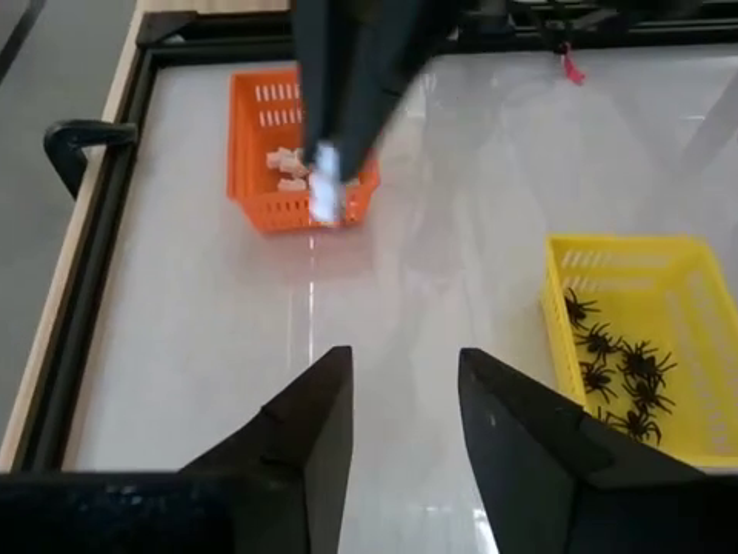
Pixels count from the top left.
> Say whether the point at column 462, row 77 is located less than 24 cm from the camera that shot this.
no
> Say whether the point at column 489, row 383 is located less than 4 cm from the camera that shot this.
no
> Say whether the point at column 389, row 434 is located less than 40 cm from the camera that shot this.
yes
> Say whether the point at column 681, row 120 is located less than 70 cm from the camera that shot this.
yes
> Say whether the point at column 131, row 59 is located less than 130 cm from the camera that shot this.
yes
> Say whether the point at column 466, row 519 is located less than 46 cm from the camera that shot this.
yes
